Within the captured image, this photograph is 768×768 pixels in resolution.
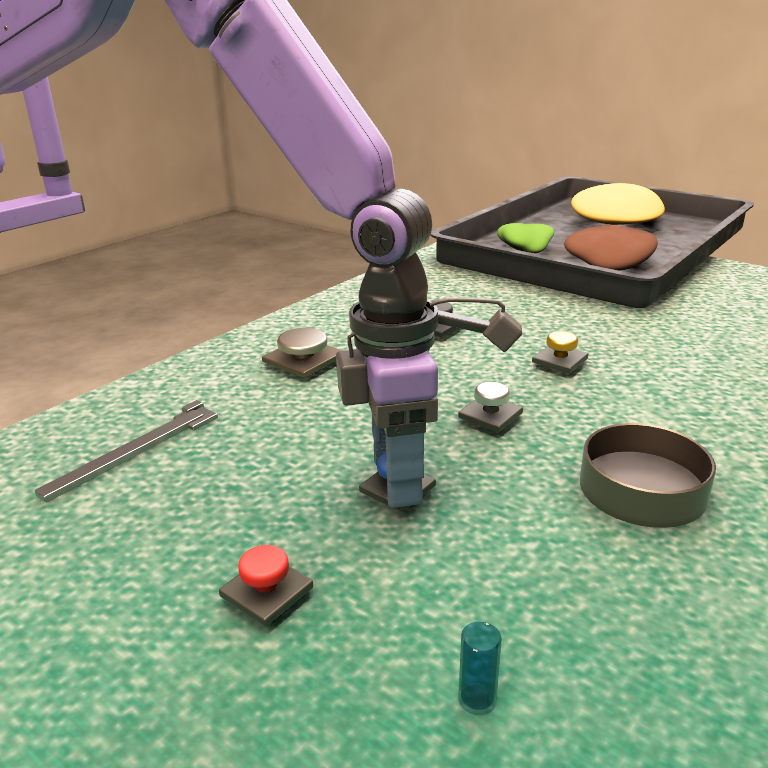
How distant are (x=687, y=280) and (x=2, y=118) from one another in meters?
3.336

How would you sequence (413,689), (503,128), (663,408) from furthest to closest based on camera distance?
(503,128) > (663,408) > (413,689)

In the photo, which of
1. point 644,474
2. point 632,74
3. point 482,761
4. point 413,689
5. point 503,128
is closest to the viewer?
point 482,761

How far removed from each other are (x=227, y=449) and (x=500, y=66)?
2.875 meters

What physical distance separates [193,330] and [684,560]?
8.512ft

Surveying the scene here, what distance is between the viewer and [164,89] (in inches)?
156.37

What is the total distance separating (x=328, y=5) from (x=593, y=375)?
10.868 feet

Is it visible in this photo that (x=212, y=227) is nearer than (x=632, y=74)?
No

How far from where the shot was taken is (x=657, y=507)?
1.960 ft

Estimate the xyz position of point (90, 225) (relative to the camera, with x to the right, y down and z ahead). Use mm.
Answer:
(-1554, -839, 3856)

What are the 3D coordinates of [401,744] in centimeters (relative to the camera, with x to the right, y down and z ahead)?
(1.0, 21.6, 43.5)

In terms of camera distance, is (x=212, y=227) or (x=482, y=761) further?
(x=212, y=227)

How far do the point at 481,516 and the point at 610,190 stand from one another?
0.937m

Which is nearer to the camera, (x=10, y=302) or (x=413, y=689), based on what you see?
(x=413, y=689)

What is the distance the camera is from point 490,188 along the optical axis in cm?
338.4

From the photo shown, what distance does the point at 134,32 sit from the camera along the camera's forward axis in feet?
12.289

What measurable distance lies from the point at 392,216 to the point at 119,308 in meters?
2.895

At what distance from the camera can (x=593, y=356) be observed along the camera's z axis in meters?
0.892

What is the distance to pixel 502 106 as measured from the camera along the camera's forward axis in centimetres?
319.2

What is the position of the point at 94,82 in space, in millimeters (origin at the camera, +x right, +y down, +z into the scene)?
(-1453, -1513, 3655)

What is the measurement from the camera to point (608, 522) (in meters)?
0.614

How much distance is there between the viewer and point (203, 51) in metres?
4.096

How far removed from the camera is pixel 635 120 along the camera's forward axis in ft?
9.408
